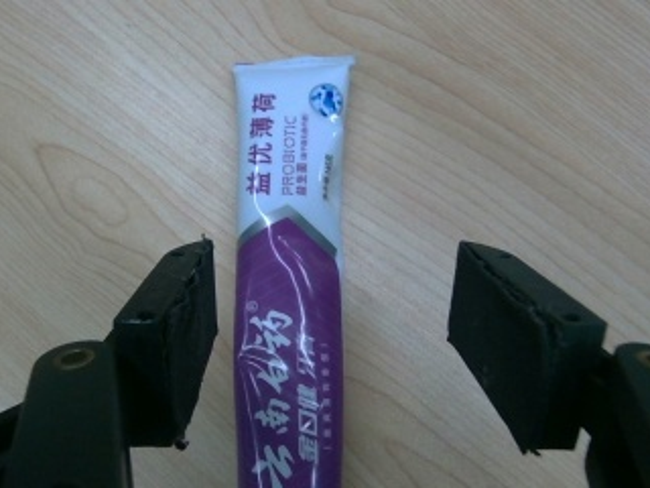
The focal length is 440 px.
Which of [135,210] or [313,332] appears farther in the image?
[135,210]

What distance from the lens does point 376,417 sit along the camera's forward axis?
0.154 meters

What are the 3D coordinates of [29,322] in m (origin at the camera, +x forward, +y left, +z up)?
(0.148, 0.104, -0.028)

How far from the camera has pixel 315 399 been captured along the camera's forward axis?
0.438ft

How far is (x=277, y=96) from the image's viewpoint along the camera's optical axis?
15.3 centimetres

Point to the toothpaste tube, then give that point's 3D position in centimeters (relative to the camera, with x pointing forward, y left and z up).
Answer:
(291,265), at (14.0, 1.1, -0.7)

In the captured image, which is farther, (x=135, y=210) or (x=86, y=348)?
(x=135, y=210)

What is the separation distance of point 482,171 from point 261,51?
9.8 centimetres

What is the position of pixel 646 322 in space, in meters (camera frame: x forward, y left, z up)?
(0.169, -0.118, -0.029)

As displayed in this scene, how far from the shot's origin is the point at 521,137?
0.177m

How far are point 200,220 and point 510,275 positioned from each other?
111 mm

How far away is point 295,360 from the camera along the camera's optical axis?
5.30 inches

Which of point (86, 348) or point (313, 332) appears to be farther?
point (313, 332)

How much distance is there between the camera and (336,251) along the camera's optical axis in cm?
15.2

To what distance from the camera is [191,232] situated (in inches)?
6.25

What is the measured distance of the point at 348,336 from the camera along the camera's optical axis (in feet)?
0.517

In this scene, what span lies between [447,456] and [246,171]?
0.119 meters

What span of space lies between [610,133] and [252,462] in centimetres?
18.0
